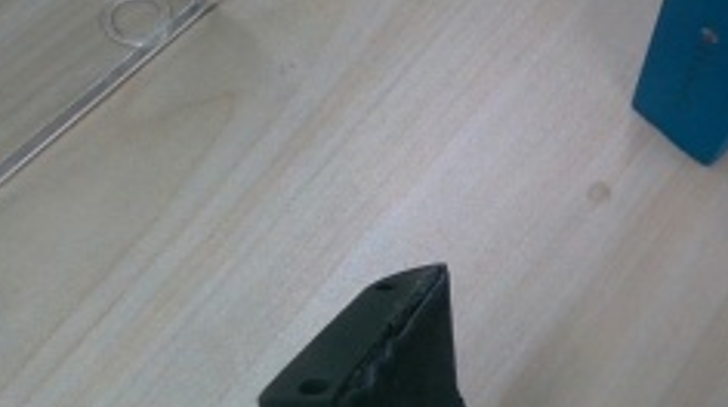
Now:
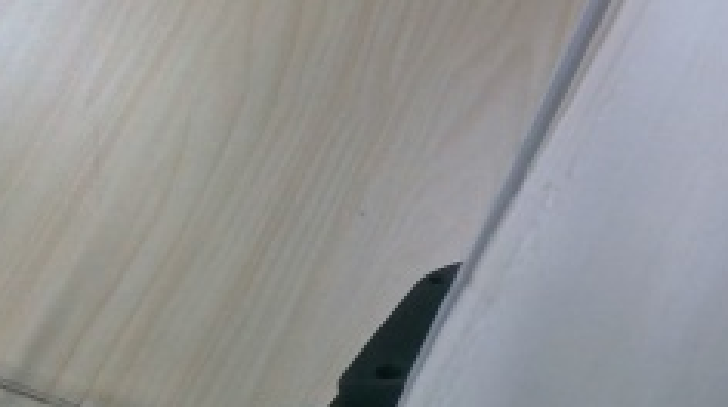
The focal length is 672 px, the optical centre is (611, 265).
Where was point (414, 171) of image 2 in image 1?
out of view
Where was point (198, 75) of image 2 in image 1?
out of view
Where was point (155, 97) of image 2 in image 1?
out of view
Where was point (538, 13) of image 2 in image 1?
out of view
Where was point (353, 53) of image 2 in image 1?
out of view
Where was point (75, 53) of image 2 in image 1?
out of view
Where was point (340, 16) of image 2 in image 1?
out of view
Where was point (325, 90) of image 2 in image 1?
out of view
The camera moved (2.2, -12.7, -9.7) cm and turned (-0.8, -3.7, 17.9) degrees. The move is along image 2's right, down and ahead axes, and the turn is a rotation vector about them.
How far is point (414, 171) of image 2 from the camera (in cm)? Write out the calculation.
Match in image 1: out of view, so can't triangulate
Depth ≈ 31.2 cm
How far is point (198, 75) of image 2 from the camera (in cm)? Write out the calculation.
Match in image 1: out of view, so can't triangulate
Depth ≈ 31.9 cm
